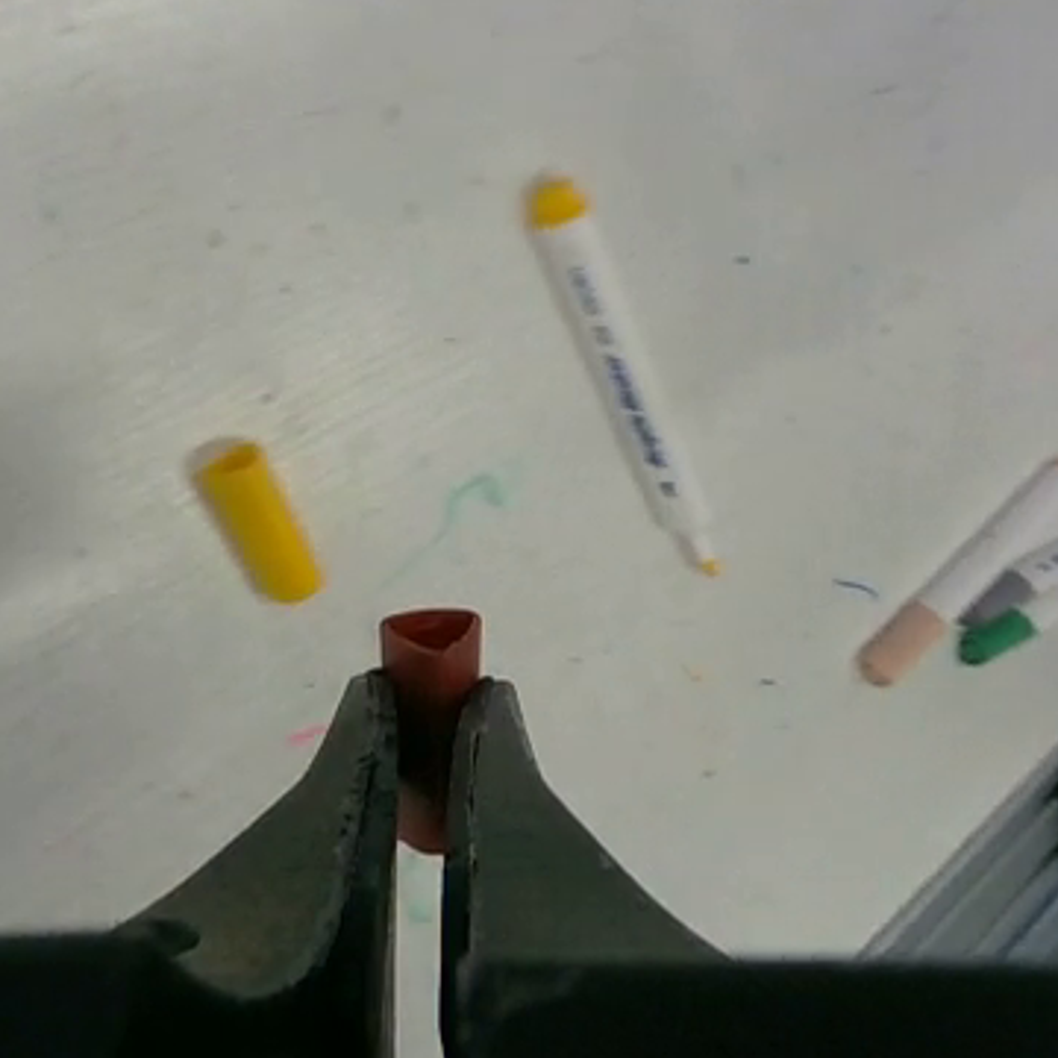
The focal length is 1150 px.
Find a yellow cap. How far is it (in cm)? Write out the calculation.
Pixel: (245, 498)
Opposite edges: (220, 450), (295, 600)
Size in the image = √((295 − 220)² + (600 − 450)²) = 168 px
Real size ≈ 3.2 cm
Distance = focal length × real size / size in the image = 1150 × 3.2 / 168 = 21.9 cm
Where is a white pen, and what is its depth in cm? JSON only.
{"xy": [565, 227], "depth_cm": 24.5}
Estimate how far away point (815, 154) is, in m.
0.303
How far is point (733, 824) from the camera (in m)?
0.339
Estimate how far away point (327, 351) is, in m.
0.226
